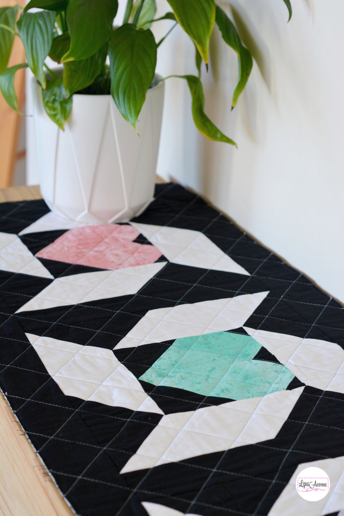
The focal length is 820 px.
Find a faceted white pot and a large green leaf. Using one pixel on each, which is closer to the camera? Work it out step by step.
Faceted white pot: pixel (98, 157), depth ≈ 107.3 cm
Large green leaf: pixel (131, 69), depth ≈ 94.9 cm
Comparison: 94.9 < 107.3
Closer: large green leaf
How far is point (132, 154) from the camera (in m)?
1.08
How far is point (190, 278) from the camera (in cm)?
100.8
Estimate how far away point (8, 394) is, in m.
0.82
